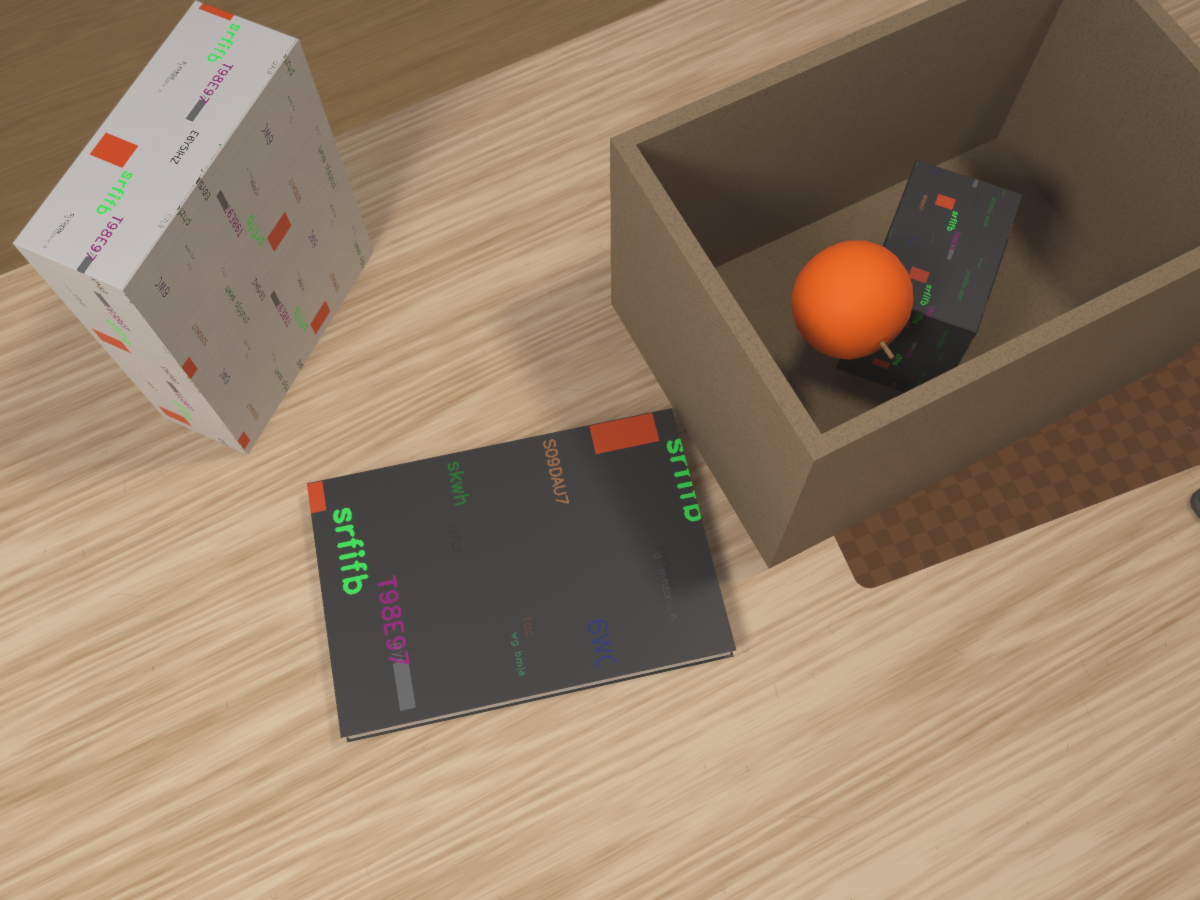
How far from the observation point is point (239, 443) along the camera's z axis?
70.6 centimetres

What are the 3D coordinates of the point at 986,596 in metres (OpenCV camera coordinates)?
(0.224, 0.085, 0.684)

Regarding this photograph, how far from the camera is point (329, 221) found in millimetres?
701

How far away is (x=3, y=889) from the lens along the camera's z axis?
2.067 ft

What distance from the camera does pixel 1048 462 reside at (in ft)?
2.346

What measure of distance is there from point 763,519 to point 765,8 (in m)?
0.408

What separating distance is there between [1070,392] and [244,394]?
0.474 meters

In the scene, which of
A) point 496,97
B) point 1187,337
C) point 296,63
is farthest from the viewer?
point 496,97

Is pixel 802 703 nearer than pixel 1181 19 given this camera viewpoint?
Yes

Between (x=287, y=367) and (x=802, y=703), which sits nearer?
(x=802, y=703)

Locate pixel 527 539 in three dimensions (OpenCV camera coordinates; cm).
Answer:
(-4.2, 5.2, 68.3)

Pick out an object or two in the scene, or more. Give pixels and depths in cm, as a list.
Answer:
- book (514,574): 67.5 cm

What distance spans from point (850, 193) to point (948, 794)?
0.376 meters

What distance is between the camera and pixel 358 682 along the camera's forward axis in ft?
2.141

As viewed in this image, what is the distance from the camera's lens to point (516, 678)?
25.68 inches

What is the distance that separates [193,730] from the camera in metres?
0.661

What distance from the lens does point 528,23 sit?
2031 mm

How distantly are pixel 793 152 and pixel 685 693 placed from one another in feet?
1.039
